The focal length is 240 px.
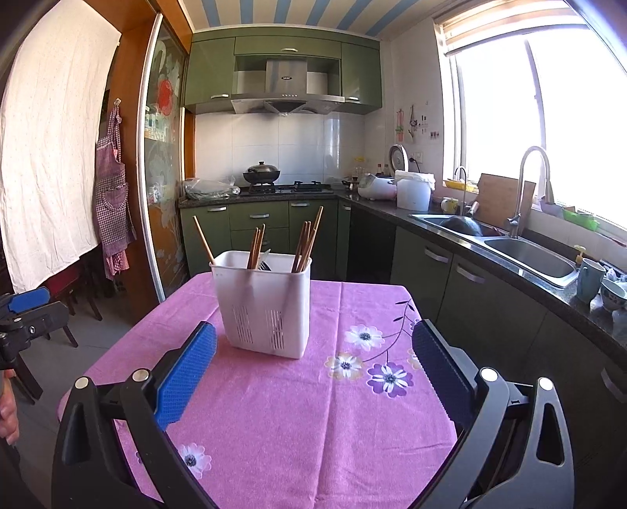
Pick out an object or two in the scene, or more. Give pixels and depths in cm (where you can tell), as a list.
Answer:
- dark utensil (265, 266)
- wok (261, 174): 187.4 cm

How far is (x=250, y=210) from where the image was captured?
179.6 centimetres

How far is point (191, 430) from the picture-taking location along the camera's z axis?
0.221m

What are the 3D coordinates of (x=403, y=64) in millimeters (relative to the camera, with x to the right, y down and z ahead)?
(793, -1674, 1465)

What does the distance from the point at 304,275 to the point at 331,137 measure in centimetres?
231.4

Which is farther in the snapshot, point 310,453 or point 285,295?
point 285,295

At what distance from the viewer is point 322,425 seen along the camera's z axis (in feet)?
0.816

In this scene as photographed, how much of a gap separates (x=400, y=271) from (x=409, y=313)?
65.3cm

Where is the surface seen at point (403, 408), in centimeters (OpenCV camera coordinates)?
(12.5, 20.4, 26.5)

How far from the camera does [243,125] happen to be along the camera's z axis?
6.583 ft

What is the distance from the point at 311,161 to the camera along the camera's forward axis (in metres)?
2.277

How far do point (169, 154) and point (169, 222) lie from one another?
1.725 feet

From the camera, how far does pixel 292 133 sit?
2.146 m

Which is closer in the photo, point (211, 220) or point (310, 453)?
point (310, 453)

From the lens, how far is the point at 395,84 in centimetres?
165.3

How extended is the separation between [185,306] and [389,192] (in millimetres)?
1405

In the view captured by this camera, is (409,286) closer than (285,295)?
No

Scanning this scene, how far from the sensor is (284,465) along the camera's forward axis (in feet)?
0.635
